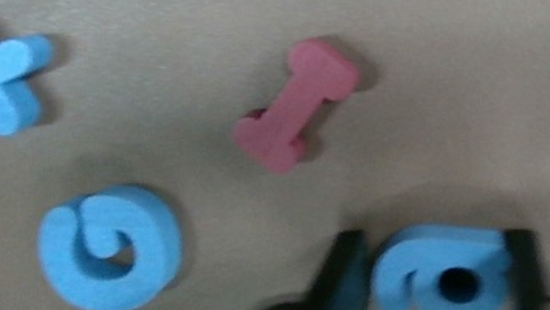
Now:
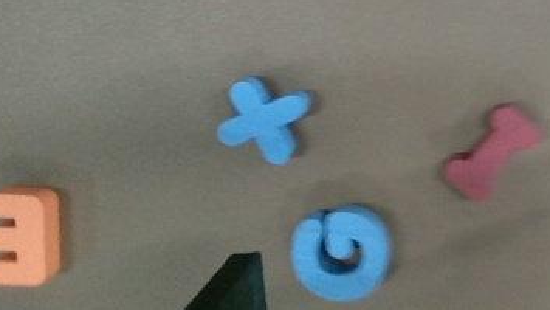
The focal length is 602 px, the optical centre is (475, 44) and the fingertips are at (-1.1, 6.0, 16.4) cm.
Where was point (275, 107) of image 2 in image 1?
out of view
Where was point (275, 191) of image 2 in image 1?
[11, 173]
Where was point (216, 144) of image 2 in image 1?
out of view
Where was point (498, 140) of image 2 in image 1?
[297, 86]
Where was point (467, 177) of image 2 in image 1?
[260, 140]
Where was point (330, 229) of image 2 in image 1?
[87, 220]
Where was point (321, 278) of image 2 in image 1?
[80, 284]
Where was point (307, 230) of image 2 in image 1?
[57, 221]
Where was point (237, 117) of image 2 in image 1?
out of view
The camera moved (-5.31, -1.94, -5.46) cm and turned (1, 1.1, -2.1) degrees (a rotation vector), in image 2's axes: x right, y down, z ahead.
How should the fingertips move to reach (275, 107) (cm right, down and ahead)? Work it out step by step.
Match in image 1: out of view, so can't triangulate
Depth ≈ 19.5 cm
Right of the camera = (x - centre x) · depth / focal length = (275 - 475) · 19.5 / 602 = -6.5 cm
Down from the camera = (y - centre y) · depth / focal length = (107 - 44) · 19.5 / 602 = 2.0 cm
From the fingertips = (right, down, depth) - fingertips = (-6.5, 2.0, 19.5) - (-1.1, 6.0, 16.4) = (-5.4, -4.0, 3.1) cm
Would the fingertips close on that exact spot? no
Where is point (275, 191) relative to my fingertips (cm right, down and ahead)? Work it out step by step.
Match in image 1: (11, 173)
Lens distortion: small
Without the rotation = (11, 173) rotated by (-1, -1.1, 2.1) degrees = (-14, 168)
Shift in x = -14 - 275 = -289 px
Pixels from centre = -14 - 475 = -489 px
Depth = (focal length · move right - pixels from centre · move ahead) / shift = (602 · (-5.31) - (-489) · (-5.46)) / (-289) = (-3196.62 - 2669.94) / (-289) = -5866.56 / (-289) = 20.3 cm
Right of the camera = (x - centre x) · depth / focal length = (275 - 475) · 20.3 / 602 = -6.7 cm
Down from the camera = (y - centre y) · depth / focal length = (191 - 44) · 20.3 / 602 = 5.0 cm
From the fingertips = (right, down, depth) - fingertips = (-6.7, 5.0, 20.3) - (-1.1, 6.0, 16.4) = (-5.6, -1.0, 3.9) cm
Would the fingertips close on that exact spot? no
